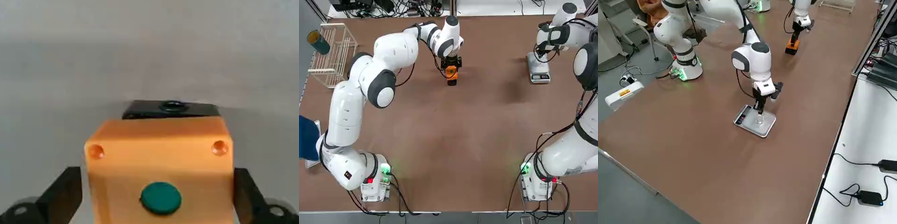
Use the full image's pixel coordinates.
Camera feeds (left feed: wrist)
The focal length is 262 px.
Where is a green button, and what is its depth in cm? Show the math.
Location: (160, 197)
Edges: (139, 199), (182, 199)
Span in the image = 182 - 139 = 43 px
Actual span: about 2.2 cm
Depth = focal length * actual span / span in the image = 262 * 2.2 / 43 = 13.4 cm
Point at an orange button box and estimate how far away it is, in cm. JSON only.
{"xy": [160, 180], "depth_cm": 13.2}
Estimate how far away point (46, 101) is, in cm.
21.4
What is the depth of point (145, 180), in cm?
13.3
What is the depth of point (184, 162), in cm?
13.0
